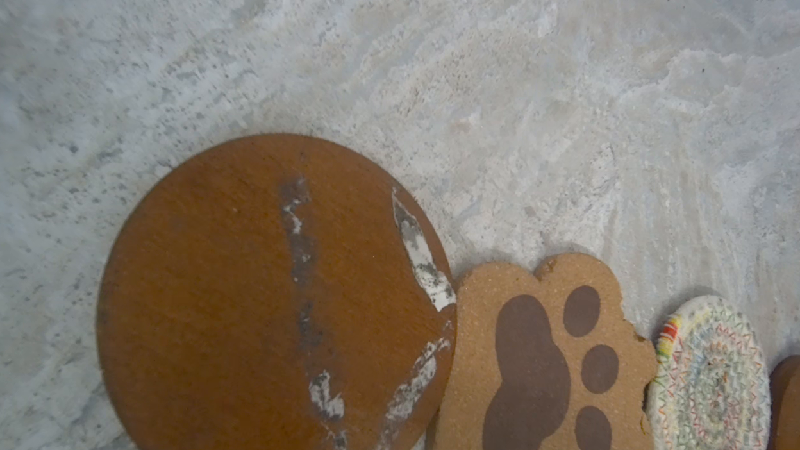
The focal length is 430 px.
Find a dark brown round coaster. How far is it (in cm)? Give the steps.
Pixel: (279, 302)
Endpoints: (97, 324), (454, 324)
Size in pixels = 454 − 97 = 357 px
True size ≈ 10.7 cm
Distance from the camera = focal length × true size ÷ size in pixels = 430 × 10.7 ÷ 357 = 12.9 cm
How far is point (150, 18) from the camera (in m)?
0.13
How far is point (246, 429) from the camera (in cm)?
12.3
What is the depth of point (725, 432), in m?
0.23
